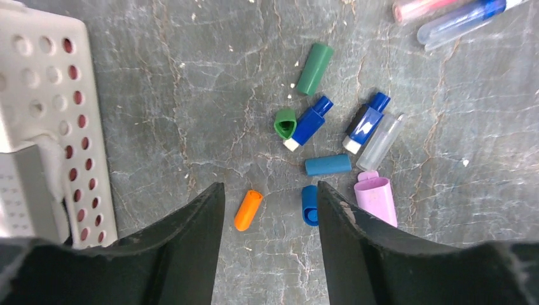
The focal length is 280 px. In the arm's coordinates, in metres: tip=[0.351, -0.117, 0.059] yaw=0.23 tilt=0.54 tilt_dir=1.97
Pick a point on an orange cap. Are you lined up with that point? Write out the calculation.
Orange cap: pixel (253, 198)
Going straight down, the gripper lands at: (277, 155)
Gap right in the picture ≈ -0.018 m
Gap up in the picture ≈ -0.033 m
Picture right, in the arm's axes = (cos(yaw), sin(yaw)) = (cos(0.23), sin(0.23)) = (0.974, 0.228)
Picture up, in the arm's axes = (-sin(yaw), cos(yaw)) = (-0.228, 0.974)
Move = gap right * picture right + gap up * picture up = -0.018 * (0.974, 0.228) + (-0.033) * (-0.228, 0.974) = (-0.010, -0.036) m
Goal = tip + move = (0.351, -0.117) + (-0.010, -0.036) = (0.341, -0.153) m
Length of the move = sqrt((-0.010)^2 + (-0.036)^2) = 0.037 m
Lined up (within 0.02 m)? 0.037 >= 0.02, so no
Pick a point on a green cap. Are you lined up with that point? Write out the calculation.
Green cap: pixel (285, 123)
Going straight down, the gripper lands at: (277, 155)
Gap right in the picture ≈ 0.006 m
Gap up in the picture ≈ 0.027 m
Picture right, in the arm's axes = (cos(yaw), sin(yaw)) = (cos(0.23), sin(0.23)) = (0.974, 0.228)
Picture up, in the arm's axes = (-sin(yaw), cos(yaw)) = (-0.228, 0.974)
Move = gap right * picture right + gap up * picture up = 0.006 * (0.974, 0.228) + 0.027 * (-0.228, 0.974) = (0.000, 0.028) m
Goal = tip + move = (0.351, -0.117) + (0.000, 0.028) = (0.351, -0.089) m
Length of the move = sqrt(0.000^2 + 0.028^2) = 0.028 m
Lined up (within 0.02 m)? 0.028 >= 0.02, so no
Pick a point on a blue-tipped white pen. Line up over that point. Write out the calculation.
Blue-tipped white pen: pixel (468, 17)
Going straight down, the gripper lands at: (277, 155)
Gap right in the picture ≈ 0.109 m
Gap up in the picture ≈ 0.087 m
Picture right, in the arm's axes = (cos(yaw), sin(yaw)) = (cos(0.23), sin(0.23)) = (0.974, 0.228)
Picture up, in the arm's axes = (-sin(yaw), cos(yaw)) = (-0.228, 0.974)
Move = gap right * picture right + gap up * picture up = 0.109 * (0.974, 0.228) + 0.087 * (-0.228, 0.974) = (0.086, 0.110) m
Goal = tip + move = (0.351, -0.117) + (0.086, 0.110) = (0.437, -0.007) m
Length of the move = sqrt(0.086^2 + 0.110^2) = 0.140 m
Lined up to begin with (within 0.02 m)? 0.140 >= 0.02, so no
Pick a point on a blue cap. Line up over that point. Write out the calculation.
Blue cap: pixel (309, 193)
Going straight down, the gripper lands at: (277, 155)
Gap right in the picture ≈ 0.023 m
Gap up in the picture ≈ -0.023 m
Picture right, in the arm's axes = (cos(yaw), sin(yaw)) = (cos(0.23), sin(0.23)) = (0.974, 0.228)
Picture up, in the arm's axes = (-sin(yaw), cos(yaw)) = (-0.228, 0.974)
Move = gap right * picture right + gap up * picture up = 0.023 * (0.974, 0.228) + (-0.023) * (-0.228, 0.974) = (0.028, -0.017) m
Goal = tip + move = (0.351, -0.117) + (0.028, -0.017) = (0.379, -0.134) m
Length of the move = sqrt(0.028^2 + (-0.017)^2) = 0.033 m
Lined up to begin with (within 0.02 m)? 0.033 >= 0.02, so no
